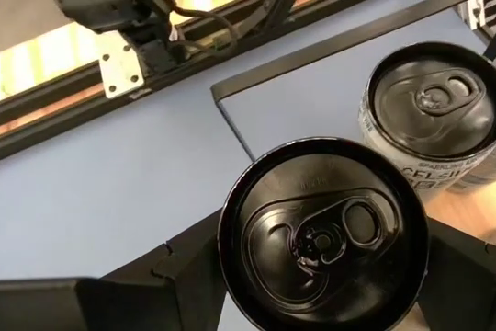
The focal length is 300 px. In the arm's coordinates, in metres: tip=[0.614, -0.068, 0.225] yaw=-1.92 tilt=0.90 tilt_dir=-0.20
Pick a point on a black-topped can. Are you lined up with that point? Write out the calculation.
Black-topped can: pixel (324, 241)
Where the gripper would land if it went straight down: (315, 219)
Gap right in the picture ≈ 0.004 m
Gap up in the picture ≈ -0.014 m
Picture right, in the arm's axes = (cos(yaw), sin(yaw)) = (cos(-1.92), sin(-1.92)) = (-0.342, -0.940)
Picture up, in the arm's axes = (-sin(yaw), cos(yaw)) = (0.940, -0.342)
Move = gap right × picture right + gap up × picture up = 0.004 × (-0.342, -0.940) + (-0.014) × (0.940, -0.342) = (-0.015, 0.001) m
Goal = tip + move = (0.614, -0.068) + (-0.015, 0.001) = (0.599, -0.067) m
Length of the move = √((-0.015)² + 0.001²) = 0.015 m
Lined up (within 0.02 m)? 0.015 < 0.02, so yes
